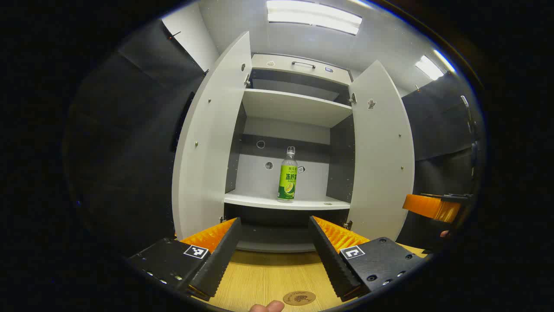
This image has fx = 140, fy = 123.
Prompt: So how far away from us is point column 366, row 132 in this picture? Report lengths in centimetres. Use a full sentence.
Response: Relative to the camera, point column 366, row 132 sits at a depth of 41.3 cm.

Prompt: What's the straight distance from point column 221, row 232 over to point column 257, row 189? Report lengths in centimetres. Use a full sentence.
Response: The distance of point column 221, row 232 from point column 257, row 189 is about 56.5 cm.

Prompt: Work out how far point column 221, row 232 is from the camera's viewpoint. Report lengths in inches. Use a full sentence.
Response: The distance from the camera to point column 221, row 232 is 4.3 in.

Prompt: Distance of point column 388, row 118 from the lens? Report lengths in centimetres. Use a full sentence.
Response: In this image, the depth of point column 388, row 118 is roughly 29.5 cm.

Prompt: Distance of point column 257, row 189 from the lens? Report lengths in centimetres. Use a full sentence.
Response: Point column 257, row 189 appears at a camera distance of 66.4 cm.

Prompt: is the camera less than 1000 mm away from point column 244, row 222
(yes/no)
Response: yes

